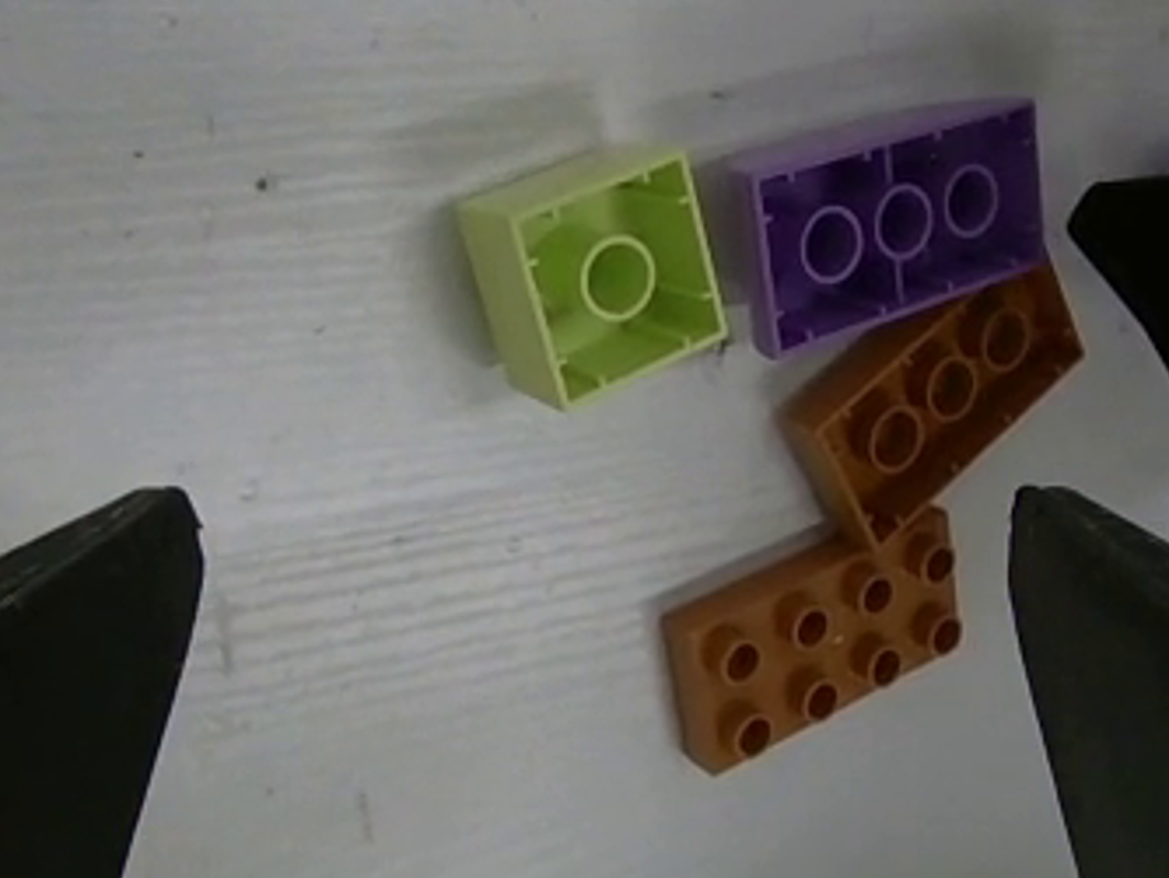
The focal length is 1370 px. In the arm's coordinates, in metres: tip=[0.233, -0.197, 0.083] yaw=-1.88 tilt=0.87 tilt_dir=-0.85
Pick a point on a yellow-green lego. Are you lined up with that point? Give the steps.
Yellow-green lego: pixel (593, 264)
Where the gripper would land, going straight down: (357, 402)
Offset right in the picture ≈ 0.033 m
Offset up in the picture ≈ 0.020 m
Picture right, in the arm's axes = (cos(yaw), sin(yaw)) = (cos(-1.88), sin(-1.88)) = (-0.304, -0.953)
Picture up, in the arm's axes = (-sin(yaw), cos(yaw)) = (0.953, -0.304)
Move = offset right * picture right + offset up * picture up = 0.033 * (-0.304, -0.953) + 0.020 * (0.953, -0.304) = (0.009, -0.038) m
New position = tip + move = (0.233, -0.197) + (0.009, -0.038) = (0.242, -0.235) m
Length of the move = sqrt(0.009^2 + (-0.038)^2) = 0.039 m
Lined up (within 0.02 m)? 0.039 >= 0.02, so no
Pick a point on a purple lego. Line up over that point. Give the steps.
Purple lego: pixel (883, 218)
Where the gripper would land, going straight down: (357, 402)
Offset right in the picture ≈ 0.093 m
Offset up in the picture ≈ 0.025 m
Picture right, in the arm's axes = (cos(yaw), sin(yaw)) = (cos(-1.88), sin(-1.88)) = (-0.304, -0.953)
Picture up, in the arm's axes = (-sin(yaw), cos(yaw)) = (0.953, -0.304)
Move = offset right * picture right + offset up * picture up = 0.093 * (-0.304, -0.953) + 0.025 * (0.953, -0.304) = (-0.004, -0.096) m
New position = tip + move = (0.233, -0.197) + (-0.004, -0.096) = (0.229, -0.293) m
Length of the move = sqrt((-0.004)^2 + (-0.096)^2) = 0.096 m
Already lined up (within 0.02 m)? 0.096 >= 0.02, so no
